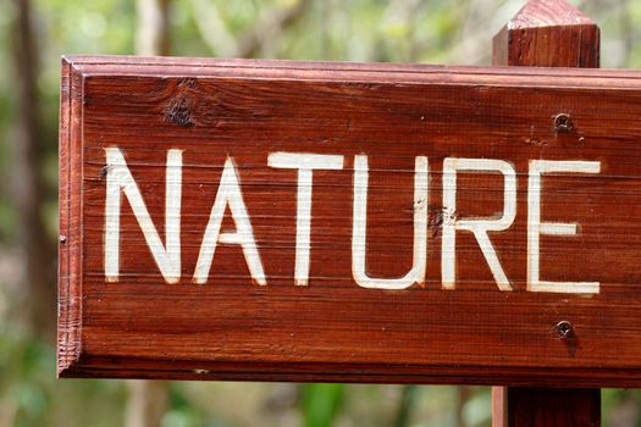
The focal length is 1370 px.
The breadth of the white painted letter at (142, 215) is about 4.1 centimeters.
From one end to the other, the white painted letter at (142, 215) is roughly 7.6 centimeters.
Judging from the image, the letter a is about 6.9 centimeters long.
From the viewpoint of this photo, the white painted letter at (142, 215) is 74.6 centimeters away.
